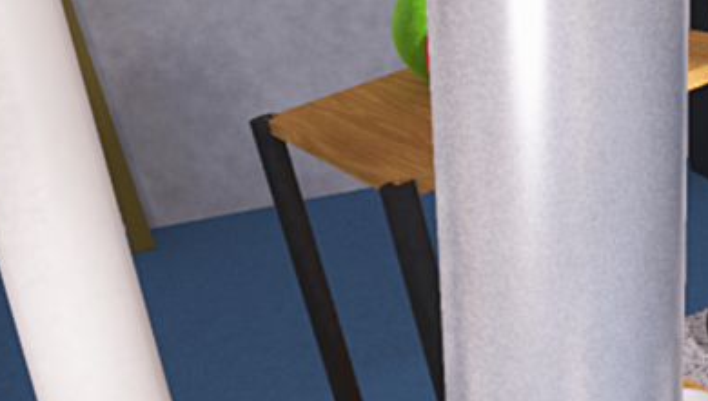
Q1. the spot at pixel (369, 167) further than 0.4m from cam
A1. yes

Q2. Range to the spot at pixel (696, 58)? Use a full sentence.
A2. The camera sees the spot at pixel (696, 58) at a depth of 0.838m.

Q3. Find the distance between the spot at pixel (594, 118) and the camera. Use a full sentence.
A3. Measured from the camera, the spot at pixel (594, 118) is 0.401m away.

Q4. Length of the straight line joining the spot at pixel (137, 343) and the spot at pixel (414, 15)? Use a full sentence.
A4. The spot at pixel (414, 15) lies at a distance from the spot at pixel (137, 343) of about 0.308m.

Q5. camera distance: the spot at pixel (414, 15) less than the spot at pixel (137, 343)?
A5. no

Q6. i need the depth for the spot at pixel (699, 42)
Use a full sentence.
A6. In camera coordinates, the spot at pixel (699, 42) has a depth of 0.870m.

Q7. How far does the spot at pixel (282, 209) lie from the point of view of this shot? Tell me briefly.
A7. The depth at the spot at pixel (282, 209) is 0.986m.

